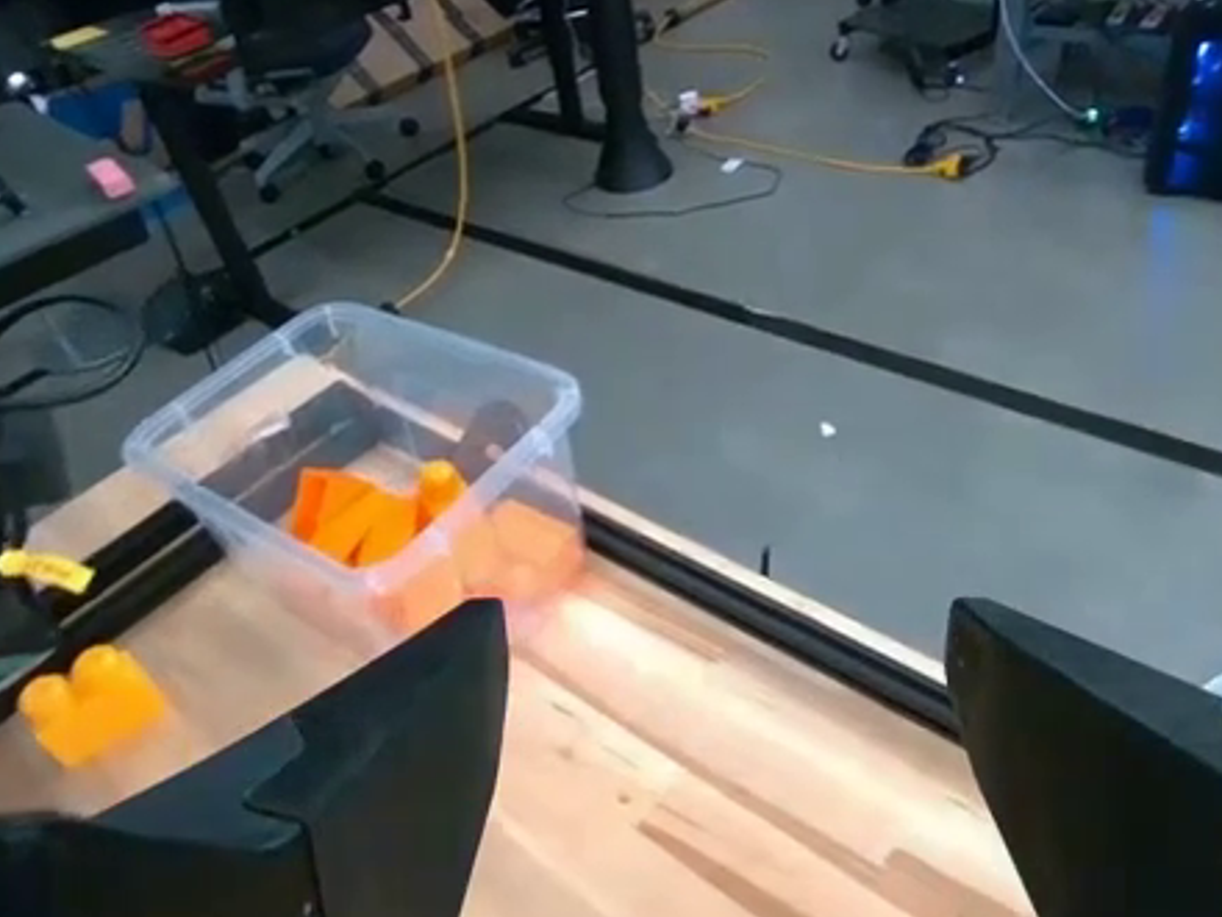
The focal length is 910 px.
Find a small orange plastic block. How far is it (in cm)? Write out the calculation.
Position in the image: (90, 709)
Edges: (73, 671), (114, 743)
Size in pixels = sqrt((114 - 73)**2 + (743 - 671)**2) = 83 px
Real size ~ 5.3 cm
Depth = focal length * real size / size in pixels = 910 * 5.3 / 83 = 58.1 cm
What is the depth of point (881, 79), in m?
3.559
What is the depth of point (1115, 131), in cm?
297.4
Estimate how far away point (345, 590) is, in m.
0.457
